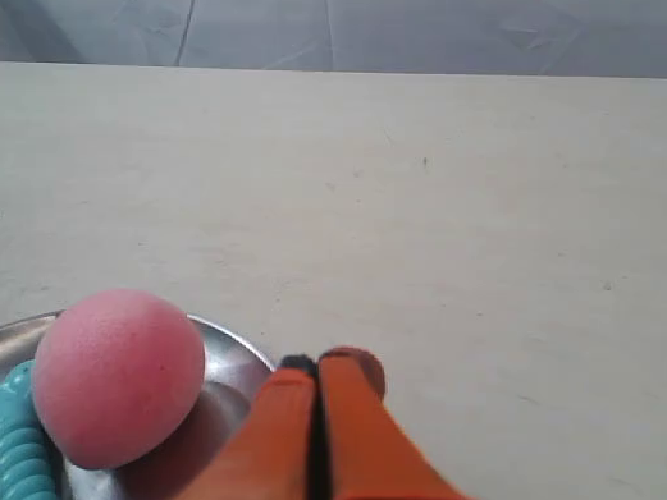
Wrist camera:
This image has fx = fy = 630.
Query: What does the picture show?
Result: It shows an orange and black gripper over a pale table, beside a metal dish holding a pink ball and a ridged teal item.
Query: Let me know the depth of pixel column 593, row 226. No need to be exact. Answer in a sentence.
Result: The image puts pixel column 593, row 226 at a depth of 42 cm.
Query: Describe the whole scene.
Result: A pink ball and a ridged teal object rest in a round, shiny metal dish at the lower left of a pale tabletop. Orange and black gripper fingers reach in from the bottom, with a small reddish-brown round shape near their tips. A grey surface with creases is visible behind the table.
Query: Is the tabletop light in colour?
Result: Yes, the tabletop is a pale, light colour.
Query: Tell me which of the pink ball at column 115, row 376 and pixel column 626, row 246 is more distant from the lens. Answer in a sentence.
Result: Of the pink ball at column 115, row 376 and pixel column 626, row 246, the more distant from the viewpoint is pixel column 626, row 246.
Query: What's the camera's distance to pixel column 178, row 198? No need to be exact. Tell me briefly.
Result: The depth of pixel column 178, row 198 is 50 cm.
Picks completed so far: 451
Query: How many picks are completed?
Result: 451 picks.
